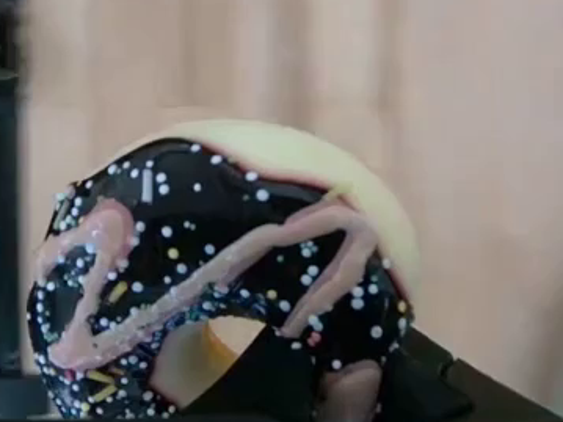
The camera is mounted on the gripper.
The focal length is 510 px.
Input: For this image, determine the depth of the point at x=239, y=394. Give it in cm. Answer in JSON.
Output: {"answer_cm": 6.3}
Input: For this image, determine the depth of the point at x=490, y=392. Give it in cm. Answer in JSON.
Output: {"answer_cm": 6.4}
Input: For this image, determine the depth of the point at x=90, y=280. Give it in cm. Answer in JSON.
Output: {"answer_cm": 9.2}
Input: For this image, determine the depth of the point at x=374, y=407. Give it in cm. Answer in JSON.
Output: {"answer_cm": 7.9}
Input: For this image, determine the depth of the point at x=425, y=69. Give it in cm. Answer in JSON.
Output: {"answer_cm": 27.8}
Input: For this image, determine the depth of the point at x=381, y=83. Give it in cm. Answer in JSON.
Output: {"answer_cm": 28.3}
